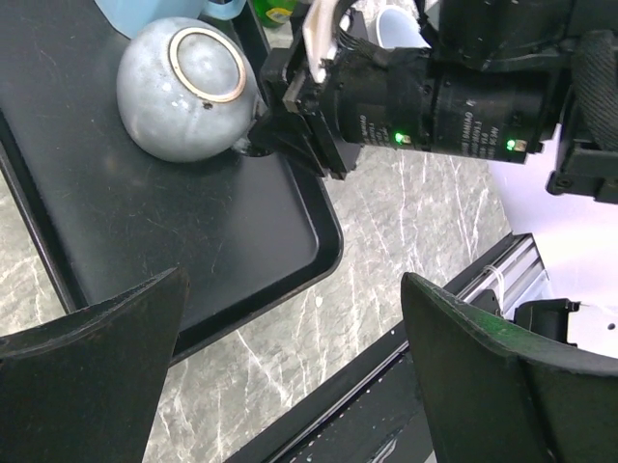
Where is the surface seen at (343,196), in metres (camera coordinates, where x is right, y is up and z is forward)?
(0.040, 0.042, 0.423)

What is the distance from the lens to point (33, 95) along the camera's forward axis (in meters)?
0.265

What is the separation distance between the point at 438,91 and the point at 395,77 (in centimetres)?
2.5

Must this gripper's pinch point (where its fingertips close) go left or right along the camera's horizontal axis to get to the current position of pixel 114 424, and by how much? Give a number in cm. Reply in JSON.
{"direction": "left", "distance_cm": 4.2}

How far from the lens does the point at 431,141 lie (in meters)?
0.206

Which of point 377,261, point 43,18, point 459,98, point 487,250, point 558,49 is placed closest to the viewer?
point 558,49

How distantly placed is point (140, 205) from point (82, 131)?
0.068 m

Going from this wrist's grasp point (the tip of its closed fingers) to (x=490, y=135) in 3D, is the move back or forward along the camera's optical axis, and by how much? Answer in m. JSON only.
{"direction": "forward", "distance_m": 0.039}

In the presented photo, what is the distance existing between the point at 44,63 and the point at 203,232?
0.168m

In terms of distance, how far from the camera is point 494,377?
0.261ft

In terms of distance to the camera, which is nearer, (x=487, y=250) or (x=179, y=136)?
(x=179, y=136)

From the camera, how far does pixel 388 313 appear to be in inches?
17.11

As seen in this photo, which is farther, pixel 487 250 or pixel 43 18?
pixel 487 250

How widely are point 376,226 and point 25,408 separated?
0.406 m

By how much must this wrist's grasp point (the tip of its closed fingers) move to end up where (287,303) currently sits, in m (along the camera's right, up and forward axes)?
(-0.013, -0.048, 0.209)

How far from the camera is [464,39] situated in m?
0.158

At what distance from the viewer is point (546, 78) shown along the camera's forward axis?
0.168 meters

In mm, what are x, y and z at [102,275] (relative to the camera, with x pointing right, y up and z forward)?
(-148, -30, 271)

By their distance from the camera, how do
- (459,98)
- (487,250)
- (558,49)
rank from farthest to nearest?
1. (487,250)
2. (459,98)
3. (558,49)

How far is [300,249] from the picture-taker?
1.234 feet

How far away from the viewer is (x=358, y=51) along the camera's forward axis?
214 mm

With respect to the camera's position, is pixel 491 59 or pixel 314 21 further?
pixel 314 21

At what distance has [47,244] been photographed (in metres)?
0.236

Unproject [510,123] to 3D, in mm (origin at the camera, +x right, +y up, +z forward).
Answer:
(98, 53, 180)

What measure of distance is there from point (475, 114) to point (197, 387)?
272 mm

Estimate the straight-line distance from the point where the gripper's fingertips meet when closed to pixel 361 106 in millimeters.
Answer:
114

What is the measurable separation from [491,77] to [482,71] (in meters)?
0.016
